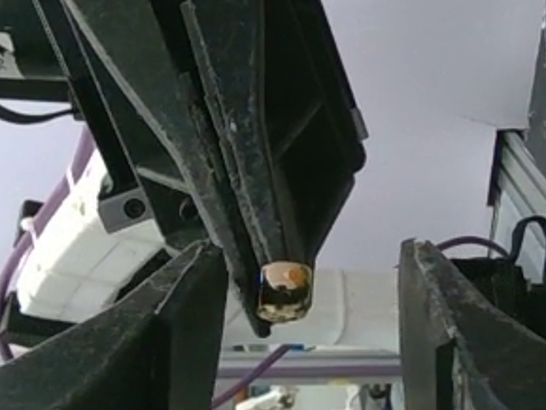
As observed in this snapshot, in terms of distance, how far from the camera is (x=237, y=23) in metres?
0.186

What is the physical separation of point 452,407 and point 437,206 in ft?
2.963

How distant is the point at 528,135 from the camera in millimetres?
840

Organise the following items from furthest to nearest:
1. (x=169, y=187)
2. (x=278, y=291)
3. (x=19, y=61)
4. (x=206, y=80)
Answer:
(x=19, y=61) > (x=169, y=187) > (x=206, y=80) > (x=278, y=291)

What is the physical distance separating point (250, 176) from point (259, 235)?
13 millimetres

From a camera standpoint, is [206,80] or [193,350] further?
[206,80]

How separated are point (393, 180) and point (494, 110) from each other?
14.0 cm

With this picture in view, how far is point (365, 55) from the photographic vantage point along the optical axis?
0.880 m

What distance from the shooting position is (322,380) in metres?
0.931

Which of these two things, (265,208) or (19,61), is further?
(19,61)

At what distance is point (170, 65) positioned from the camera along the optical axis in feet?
0.610

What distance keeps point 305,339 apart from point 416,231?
404 millimetres

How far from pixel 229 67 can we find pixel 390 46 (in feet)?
2.369

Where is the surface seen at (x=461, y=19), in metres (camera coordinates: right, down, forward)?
(0.205, -0.200, 0.862)

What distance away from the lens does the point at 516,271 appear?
63.2cm

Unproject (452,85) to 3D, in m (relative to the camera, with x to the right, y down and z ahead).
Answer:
(0.201, -0.133, 0.897)

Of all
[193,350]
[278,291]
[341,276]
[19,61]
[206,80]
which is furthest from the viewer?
[341,276]

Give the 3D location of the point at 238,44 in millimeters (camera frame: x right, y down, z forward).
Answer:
(-7, -36, 184)

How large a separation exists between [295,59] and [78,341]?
13.1cm

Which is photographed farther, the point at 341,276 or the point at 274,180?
the point at 341,276

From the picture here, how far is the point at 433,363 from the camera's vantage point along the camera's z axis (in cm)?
9.1

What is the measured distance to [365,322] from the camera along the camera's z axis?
0.602 metres

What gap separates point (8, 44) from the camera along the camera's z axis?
290mm
